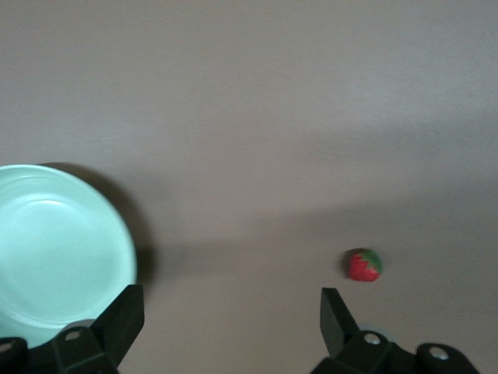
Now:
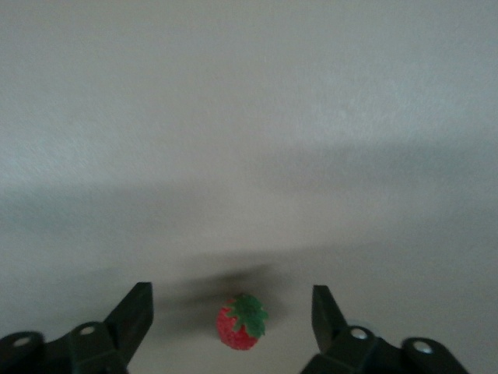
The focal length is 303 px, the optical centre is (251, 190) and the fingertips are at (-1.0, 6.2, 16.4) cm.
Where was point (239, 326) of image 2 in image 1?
[372, 266]
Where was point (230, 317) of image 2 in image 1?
[363, 261]
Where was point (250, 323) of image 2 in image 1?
[376, 265]
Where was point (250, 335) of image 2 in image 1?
[377, 272]
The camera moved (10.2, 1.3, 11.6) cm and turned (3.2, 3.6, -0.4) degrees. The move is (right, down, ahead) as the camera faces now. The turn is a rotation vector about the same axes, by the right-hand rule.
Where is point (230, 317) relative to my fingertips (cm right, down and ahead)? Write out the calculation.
Match in image 1: (363, 261)
Lens distortion: small
Without the rotation = (363, 261) rotated by (-3.2, -3.6, 0.4) degrees = (343, 278)
Parallax in x = 343 − 230 = 113 px
Pixels from centre = 343 − 251 = 92 px
Depth = (focal length × move right − pixels from centre × move ahead) / parallax = (303 × 10.2 − 92 × 11.6) / 113 = (3090.6 − 1067.2) / 113 = 2023.4 / 113 = 17.9 cm
Right of the camera = (x − centre x) × depth / focal length = (230 − 251) × 17.9 / 303 = -1.2 cm
Down from the camera = (y − centre y) × depth / focal length = (317 − 190) × 17.9 / 303 = 7.5 cm
From the fingertips = (right, down, depth) − fingertips = (-1.2, 7.5, 17.9) − (-1.0, 6.2, 16.4) = (-0.2, 1.3, 1.5) cm
Is that point where the fingertips would close? maybe
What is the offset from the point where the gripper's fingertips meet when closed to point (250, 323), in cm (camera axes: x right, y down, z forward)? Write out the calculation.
Match in image 1: (376, 265)
Lens distortion: small
Without the rotation = (376, 265) rotated by (-3.2, -3.6, 0.4) degrees = (355, 282)
Parallax in x = 355 − 250 = 105 px
Pixels from centre = 355 − 251 = 104 px
Depth = (focal length × move right − pixels from centre × move ahead) / parallax = (303 × 10.2 − 104 × 11.6) / 105 = (3090.6 − 1206.4) / 105 = 1884.2 / 105 = 17.9 cm
Right of the camera = (x − centre x) × depth / focal length = (250 − 251) × 17.9 / 303 = -0.1 cm
Down from the camera = (y − centre y) × depth / focal length = (323 − 190) × 17.9 / 303 = 7.9 cm
From the fingertips = (right, down, depth) − fingertips = (-0.1, 7.9, 17.9) − (-1.0, 6.2, 16.4) = (0.9, 1.7, 1.5) cm
Is that point where the fingertips would close? no
